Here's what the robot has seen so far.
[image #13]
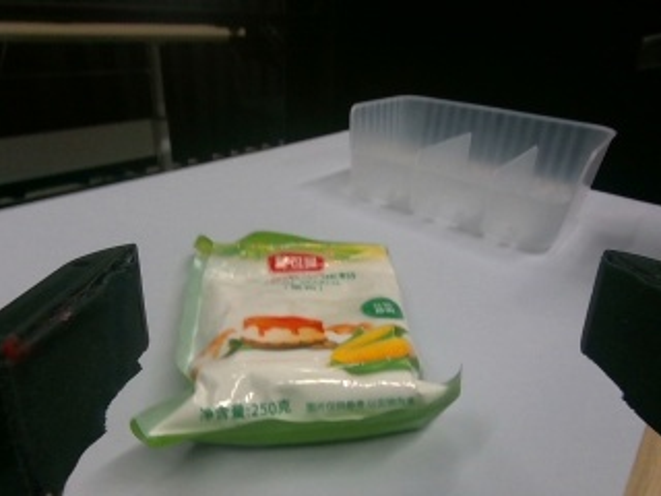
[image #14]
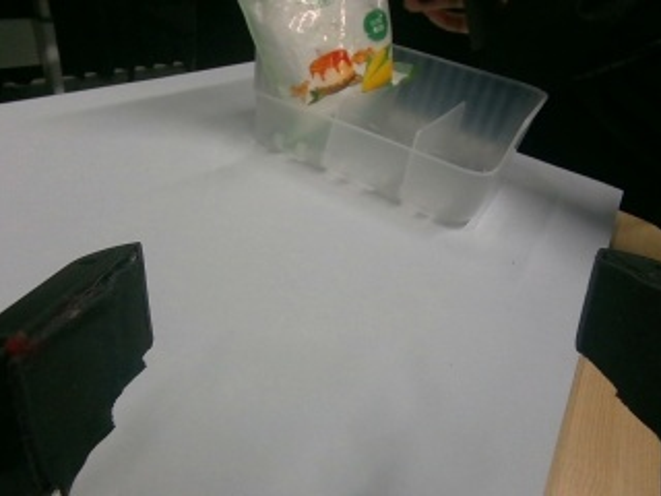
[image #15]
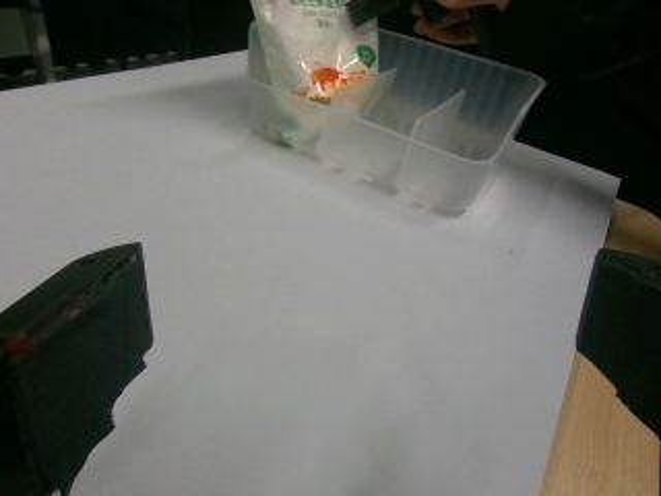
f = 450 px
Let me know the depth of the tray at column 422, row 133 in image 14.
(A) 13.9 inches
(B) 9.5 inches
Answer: (A)
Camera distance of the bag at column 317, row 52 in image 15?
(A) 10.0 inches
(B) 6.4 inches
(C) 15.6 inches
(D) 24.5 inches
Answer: (C)
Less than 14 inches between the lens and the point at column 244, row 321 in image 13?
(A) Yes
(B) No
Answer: (A)
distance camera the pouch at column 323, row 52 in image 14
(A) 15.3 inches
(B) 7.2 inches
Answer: (A)
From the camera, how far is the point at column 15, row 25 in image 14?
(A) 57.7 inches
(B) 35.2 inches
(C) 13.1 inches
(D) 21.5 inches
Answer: (A)
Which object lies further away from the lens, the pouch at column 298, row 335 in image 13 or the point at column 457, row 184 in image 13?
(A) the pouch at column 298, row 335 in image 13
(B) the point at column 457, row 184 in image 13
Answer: (B)
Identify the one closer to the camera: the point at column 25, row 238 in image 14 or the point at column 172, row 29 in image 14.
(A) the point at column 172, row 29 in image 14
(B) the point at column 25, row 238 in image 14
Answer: (B)
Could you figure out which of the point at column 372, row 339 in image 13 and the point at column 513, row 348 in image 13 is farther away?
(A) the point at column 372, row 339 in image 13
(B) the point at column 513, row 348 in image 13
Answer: (B)
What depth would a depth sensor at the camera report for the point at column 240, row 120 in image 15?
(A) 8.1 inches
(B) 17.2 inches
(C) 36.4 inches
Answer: (B)
